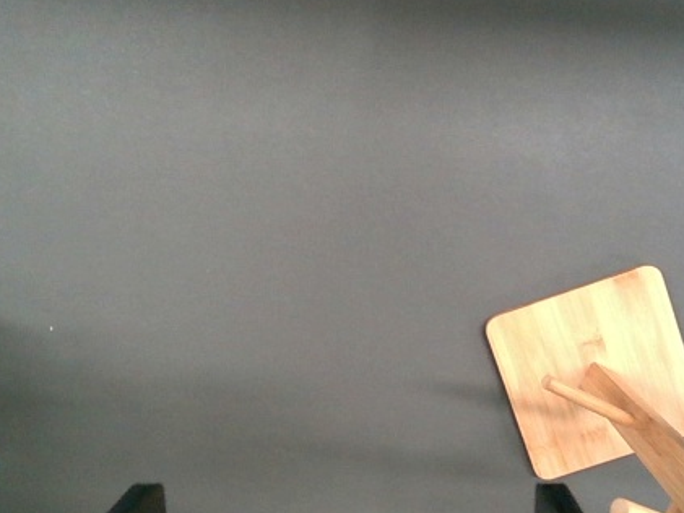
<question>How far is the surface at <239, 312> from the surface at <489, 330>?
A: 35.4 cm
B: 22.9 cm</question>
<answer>B</answer>
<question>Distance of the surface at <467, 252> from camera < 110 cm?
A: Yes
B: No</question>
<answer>A</answer>
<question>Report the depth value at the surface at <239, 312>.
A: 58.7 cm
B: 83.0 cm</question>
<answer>A</answer>
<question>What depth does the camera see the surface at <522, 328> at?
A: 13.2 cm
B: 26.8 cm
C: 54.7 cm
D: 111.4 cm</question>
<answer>C</answer>
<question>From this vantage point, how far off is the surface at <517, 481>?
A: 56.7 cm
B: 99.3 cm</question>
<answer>A</answer>
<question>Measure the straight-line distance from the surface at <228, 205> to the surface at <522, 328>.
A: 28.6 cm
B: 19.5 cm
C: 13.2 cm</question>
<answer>A</answer>
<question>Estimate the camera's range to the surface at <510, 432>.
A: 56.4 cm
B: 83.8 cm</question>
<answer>A</answer>
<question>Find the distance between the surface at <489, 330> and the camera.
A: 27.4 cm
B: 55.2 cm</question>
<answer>B</answer>
